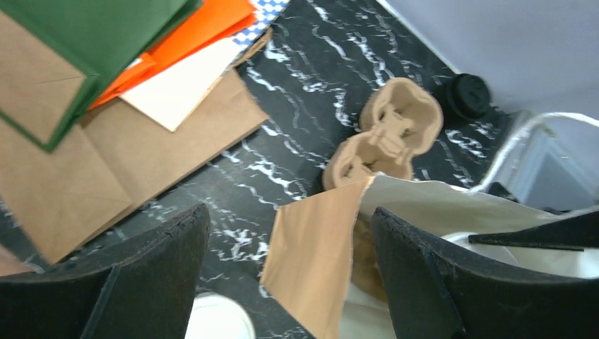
[request] how much left or right till im lined up with the brown paper bag at (152, 157)
A) left: 17.0 cm B) right: 17.0 cm
[reply] A)
[request] How far ahead along the tool axis is the brown paper bag at (152, 157) from the TCP?
A) 27.1 cm B) 17.0 cm
[reply] B)
